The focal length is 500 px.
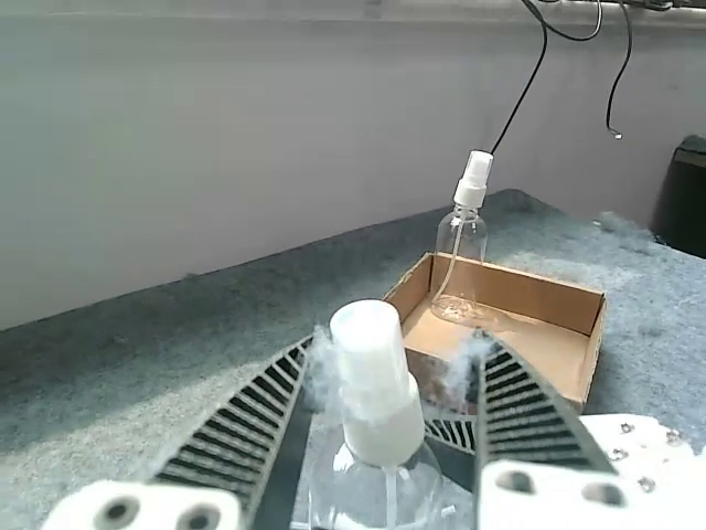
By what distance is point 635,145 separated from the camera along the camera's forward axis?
986 millimetres

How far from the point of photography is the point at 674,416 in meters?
0.35

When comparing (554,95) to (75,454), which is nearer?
(75,454)

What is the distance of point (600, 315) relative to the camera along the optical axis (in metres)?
0.41

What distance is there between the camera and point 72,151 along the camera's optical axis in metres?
0.40

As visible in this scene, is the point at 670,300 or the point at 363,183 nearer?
the point at 670,300

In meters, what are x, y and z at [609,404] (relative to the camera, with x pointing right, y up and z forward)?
(0.185, -0.101, 0.361)

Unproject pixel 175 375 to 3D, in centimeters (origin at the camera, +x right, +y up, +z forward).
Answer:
(-13.5, -8.5, 38.2)

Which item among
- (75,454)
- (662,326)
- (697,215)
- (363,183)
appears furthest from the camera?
(697,215)

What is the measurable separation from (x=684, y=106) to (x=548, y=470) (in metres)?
1.25

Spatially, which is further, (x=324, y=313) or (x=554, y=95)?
(x=554, y=95)

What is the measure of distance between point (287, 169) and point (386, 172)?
0.14 meters

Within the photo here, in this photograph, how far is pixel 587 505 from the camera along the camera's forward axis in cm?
7.1

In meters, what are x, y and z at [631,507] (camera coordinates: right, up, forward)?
(0.040, -0.035, 0.071)

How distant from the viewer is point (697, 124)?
1.13m

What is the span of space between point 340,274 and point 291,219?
8.7 cm

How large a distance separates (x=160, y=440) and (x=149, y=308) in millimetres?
168

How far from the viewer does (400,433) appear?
0.399 ft

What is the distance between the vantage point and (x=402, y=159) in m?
0.62

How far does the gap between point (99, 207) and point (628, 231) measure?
0.59 meters

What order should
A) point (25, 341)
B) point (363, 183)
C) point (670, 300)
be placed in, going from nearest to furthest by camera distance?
point (25, 341) → point (670, 300) → point (363, 183)

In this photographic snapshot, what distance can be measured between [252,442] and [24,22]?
39.2cm

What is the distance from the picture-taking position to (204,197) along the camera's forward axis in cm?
48.5
